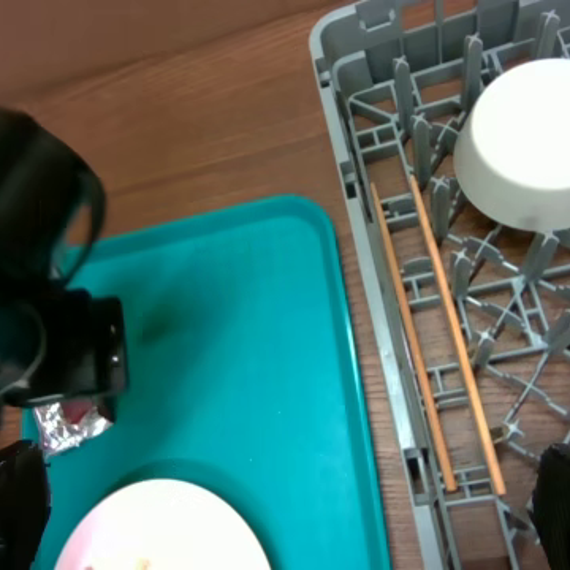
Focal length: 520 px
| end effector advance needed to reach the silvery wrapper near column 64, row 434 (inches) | 10.7 |
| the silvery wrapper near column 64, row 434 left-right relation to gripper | left |
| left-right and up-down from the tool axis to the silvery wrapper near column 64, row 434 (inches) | left: 7.7, then down: 9.0 |
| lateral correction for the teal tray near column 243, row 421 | left |
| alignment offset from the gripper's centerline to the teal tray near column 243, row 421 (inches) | left: 1.6, then down: 8.0 |
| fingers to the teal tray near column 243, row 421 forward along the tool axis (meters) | 0.259 |
